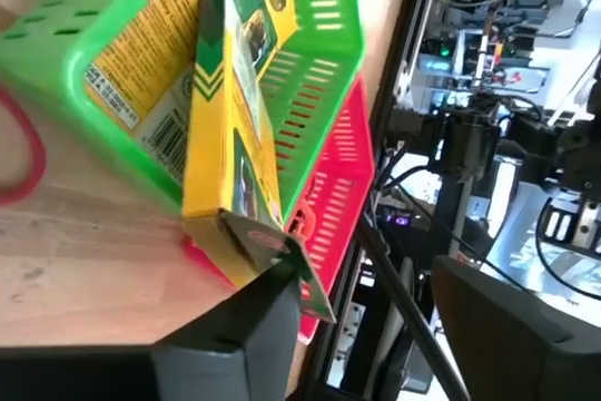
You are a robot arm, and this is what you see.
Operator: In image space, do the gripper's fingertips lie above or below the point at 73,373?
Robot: Above
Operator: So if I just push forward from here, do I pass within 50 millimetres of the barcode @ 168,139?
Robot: No
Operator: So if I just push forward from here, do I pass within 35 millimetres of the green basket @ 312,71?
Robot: No
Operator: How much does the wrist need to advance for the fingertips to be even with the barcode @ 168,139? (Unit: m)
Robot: 0.038 metres
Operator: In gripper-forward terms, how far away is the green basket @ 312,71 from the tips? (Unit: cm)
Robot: 12.5 centimetres
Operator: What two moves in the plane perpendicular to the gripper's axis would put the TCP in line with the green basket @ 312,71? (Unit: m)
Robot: Left 0.024 metres and up 0.056 metres
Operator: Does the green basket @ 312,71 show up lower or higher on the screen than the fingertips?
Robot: Higher
